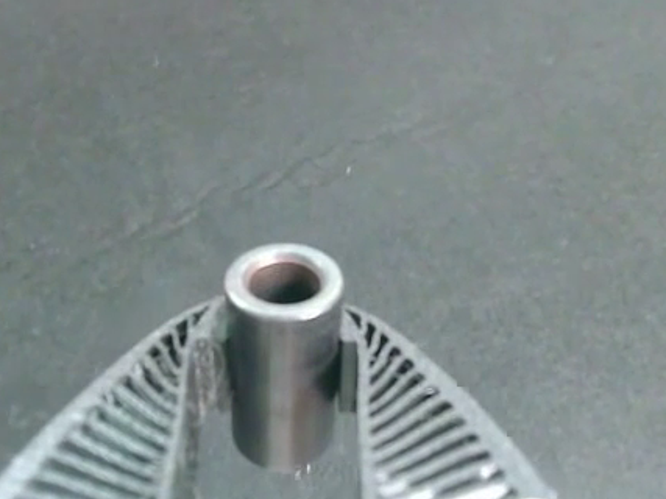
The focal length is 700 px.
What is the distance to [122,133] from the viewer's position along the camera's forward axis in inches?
12.14

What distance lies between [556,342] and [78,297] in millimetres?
185

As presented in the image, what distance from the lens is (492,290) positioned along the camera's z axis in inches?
11.36

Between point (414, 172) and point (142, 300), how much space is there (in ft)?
0.429

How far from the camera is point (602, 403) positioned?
10.58 inches

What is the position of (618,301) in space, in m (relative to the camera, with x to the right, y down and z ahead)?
(0.117, 0.021, 0.293)

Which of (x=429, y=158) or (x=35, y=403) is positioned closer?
(x=35, y=403)

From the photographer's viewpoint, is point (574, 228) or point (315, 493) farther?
point (574, 228)

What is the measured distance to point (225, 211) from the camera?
0.293m

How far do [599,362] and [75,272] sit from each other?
0.205 m

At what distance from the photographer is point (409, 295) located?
0.282m

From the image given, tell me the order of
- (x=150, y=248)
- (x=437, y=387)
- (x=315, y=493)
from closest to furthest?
(x=437, y=387)
(x=315, y=493)
(x=150, y=248)

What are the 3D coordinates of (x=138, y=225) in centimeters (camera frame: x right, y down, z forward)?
(-7.9, -1.0, 28.5)

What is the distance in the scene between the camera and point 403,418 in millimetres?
101

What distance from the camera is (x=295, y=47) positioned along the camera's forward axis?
0.349m

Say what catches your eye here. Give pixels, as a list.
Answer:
- upright sleeve [286,306]

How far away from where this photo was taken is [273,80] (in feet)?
1.102

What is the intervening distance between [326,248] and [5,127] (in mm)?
150
